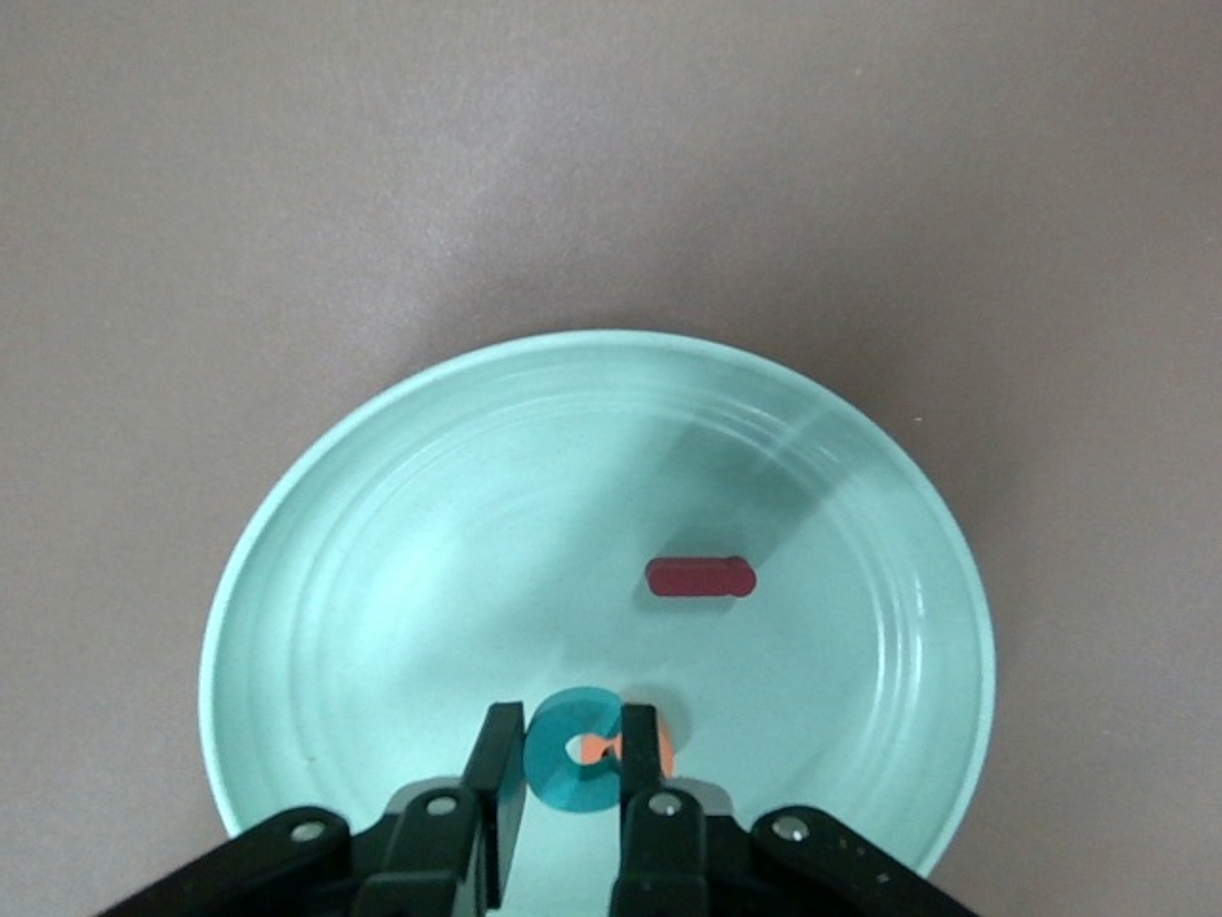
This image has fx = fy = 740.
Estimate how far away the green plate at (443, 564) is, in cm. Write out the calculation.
True size ≈ 18.3 cm
Opposite edges: (226, 569), (986, 614)
Size in pixels = sqrt((986 - 226)^2 + (614 - 569)^2) = 761 px
Distance from the camera = focal length * true size / size in pixels = 740 * 18.3 / 761 = 17.8 cm
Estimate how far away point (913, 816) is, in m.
0.204
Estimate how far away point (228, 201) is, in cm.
17.6
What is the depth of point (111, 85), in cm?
16.9
